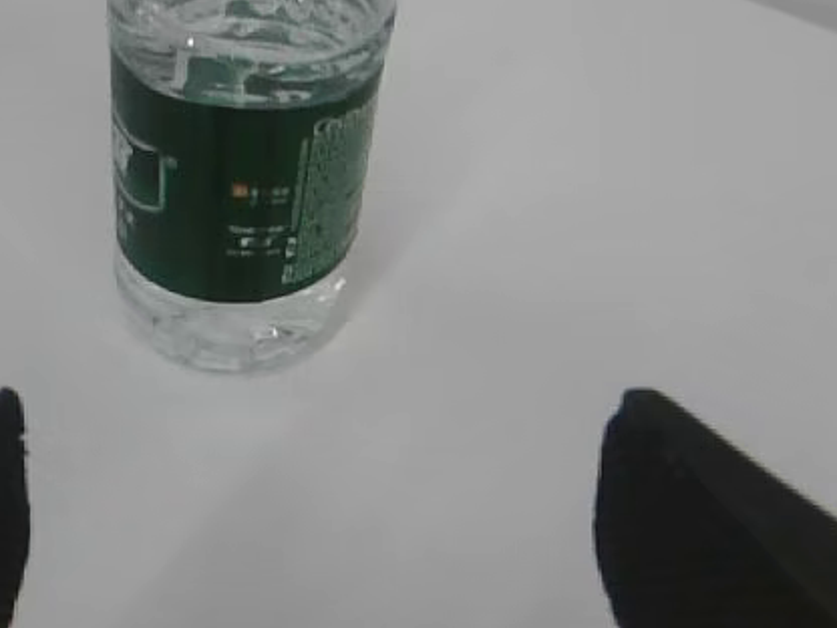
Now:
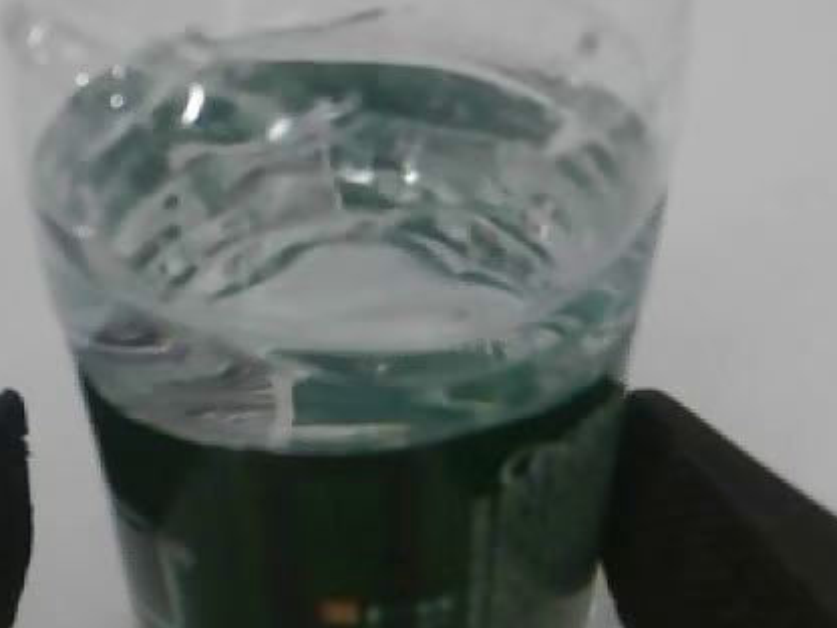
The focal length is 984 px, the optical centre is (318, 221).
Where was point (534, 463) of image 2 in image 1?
[327, 127]
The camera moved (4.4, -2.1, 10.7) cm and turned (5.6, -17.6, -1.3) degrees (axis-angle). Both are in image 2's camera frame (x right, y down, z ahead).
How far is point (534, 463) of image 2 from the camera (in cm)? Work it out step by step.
In image 1: (327, 127)
Lens distortion: small
Corrected for the turn = (327, 127) rotated by (-5.6, 17.6, 1.3) degrees = (641, 226)
Parallax in y = 226 − 463 = -237 px
Pixels from centre = 226 − 221 = 5 px
Depth = (focal length × move down − pixels from centre × move ahead) ÷ parallax = (984 × (-2.1) − 5 × 10.7) ÷ (-237) = (-2066.4 − 53.5) ÷ (-237) = -2119.9 ÷ (-237) = 8.9 cm
